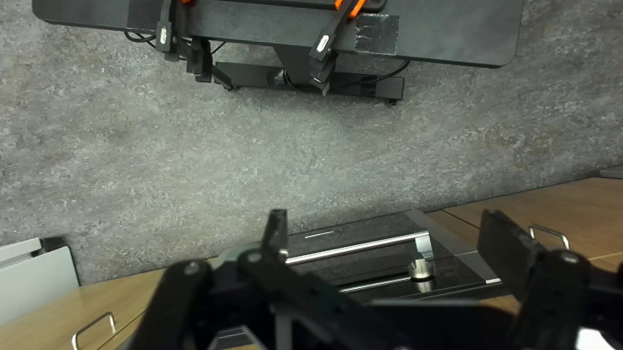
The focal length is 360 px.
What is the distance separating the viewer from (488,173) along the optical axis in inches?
46.84

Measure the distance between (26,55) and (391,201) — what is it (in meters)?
1.445

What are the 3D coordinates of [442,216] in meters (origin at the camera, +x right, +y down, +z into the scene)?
(0.362, 0.115, 1.003)

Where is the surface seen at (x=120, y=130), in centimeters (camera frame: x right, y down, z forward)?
(-70.5, -16.7, 130.9)

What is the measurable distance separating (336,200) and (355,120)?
0.283 metres

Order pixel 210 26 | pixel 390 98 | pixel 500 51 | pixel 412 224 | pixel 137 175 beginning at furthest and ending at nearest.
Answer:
pixel 137 175, pixel 390 98, pixel 412 224, pixel 210 26, pixel 500 51

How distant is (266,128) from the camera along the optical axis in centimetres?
125.8

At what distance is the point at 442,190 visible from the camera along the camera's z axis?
47.41 inches

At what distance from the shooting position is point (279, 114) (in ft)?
4.109

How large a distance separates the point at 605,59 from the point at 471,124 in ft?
1.522

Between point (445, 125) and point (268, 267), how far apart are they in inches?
47.09

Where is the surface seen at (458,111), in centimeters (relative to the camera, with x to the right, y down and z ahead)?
(48.5, -21.6, 119.2)

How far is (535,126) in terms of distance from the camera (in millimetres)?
1173

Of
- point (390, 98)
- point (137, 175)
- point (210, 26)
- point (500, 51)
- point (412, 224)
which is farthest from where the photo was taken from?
point (137, 175)

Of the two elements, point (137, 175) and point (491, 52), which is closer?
point (491, 52)

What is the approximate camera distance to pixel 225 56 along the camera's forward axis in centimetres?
126.3

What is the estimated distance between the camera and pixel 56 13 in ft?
1.703

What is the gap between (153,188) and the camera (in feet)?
4.278

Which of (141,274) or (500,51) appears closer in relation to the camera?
(500,51)

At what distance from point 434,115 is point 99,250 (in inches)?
51.22

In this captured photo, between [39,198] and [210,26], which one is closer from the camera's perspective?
[210,26]

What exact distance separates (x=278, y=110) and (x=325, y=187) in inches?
12.51

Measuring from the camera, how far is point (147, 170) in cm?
130.4
